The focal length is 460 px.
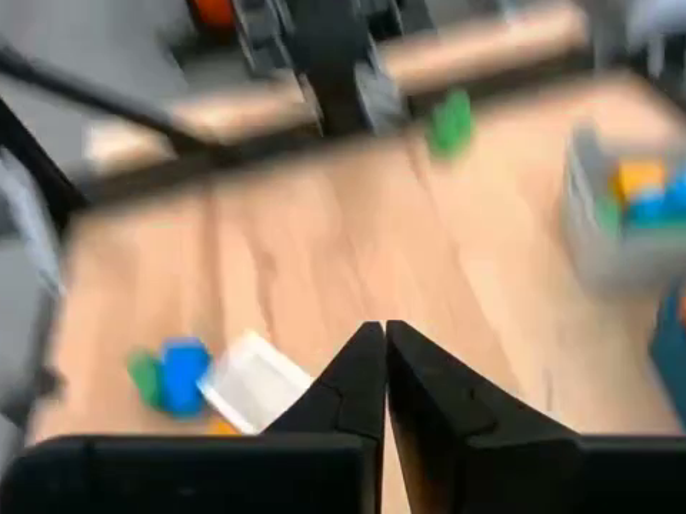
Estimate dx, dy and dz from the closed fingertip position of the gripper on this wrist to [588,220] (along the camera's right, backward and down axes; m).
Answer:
(0.190, -0.265, -0.049)

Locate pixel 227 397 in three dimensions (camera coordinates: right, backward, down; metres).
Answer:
(-0.094, -0.372, 0.115)

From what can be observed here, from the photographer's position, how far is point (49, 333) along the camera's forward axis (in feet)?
1.536

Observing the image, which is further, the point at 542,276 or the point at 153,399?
the point at 542,276

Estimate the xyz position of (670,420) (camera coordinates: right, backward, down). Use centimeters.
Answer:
(23.8, -33.3, 11.9)

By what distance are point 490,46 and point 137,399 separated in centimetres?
62.8

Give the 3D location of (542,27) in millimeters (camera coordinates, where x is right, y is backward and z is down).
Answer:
(286, -663, -330)

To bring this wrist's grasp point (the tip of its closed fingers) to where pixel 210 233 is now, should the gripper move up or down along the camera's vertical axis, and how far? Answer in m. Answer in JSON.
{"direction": "up", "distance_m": 0.046}

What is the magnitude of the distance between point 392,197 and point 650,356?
0.920 feet

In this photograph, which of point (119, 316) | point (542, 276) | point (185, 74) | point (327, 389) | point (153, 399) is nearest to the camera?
point (327, 389)

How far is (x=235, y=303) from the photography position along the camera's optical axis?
0.456 metres

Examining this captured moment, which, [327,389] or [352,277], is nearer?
[327,389]

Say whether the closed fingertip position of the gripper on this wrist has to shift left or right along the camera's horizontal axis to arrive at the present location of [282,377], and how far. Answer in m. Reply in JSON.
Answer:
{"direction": "left", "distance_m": 0.059}

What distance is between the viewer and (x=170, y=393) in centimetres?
37.5

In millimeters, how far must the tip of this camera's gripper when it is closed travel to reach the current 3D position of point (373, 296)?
329

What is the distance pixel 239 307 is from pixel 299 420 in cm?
40.4

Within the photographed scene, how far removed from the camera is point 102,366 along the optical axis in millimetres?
434

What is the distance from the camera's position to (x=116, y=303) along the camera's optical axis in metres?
0.480

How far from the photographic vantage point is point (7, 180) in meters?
0.489

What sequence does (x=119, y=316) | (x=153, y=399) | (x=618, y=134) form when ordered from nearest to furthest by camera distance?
1. (x=153, y=399)
2. (x=119, y=316)
3. (x=618, y=134)

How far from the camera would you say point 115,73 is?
2493mm

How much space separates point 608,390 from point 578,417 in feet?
0.111

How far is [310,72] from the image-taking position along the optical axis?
50.7cm

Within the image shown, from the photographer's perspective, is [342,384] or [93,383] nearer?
[342,384]

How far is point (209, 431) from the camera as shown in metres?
0.377

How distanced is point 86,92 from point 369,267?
13.29 inches

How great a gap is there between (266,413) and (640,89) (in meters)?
0.574
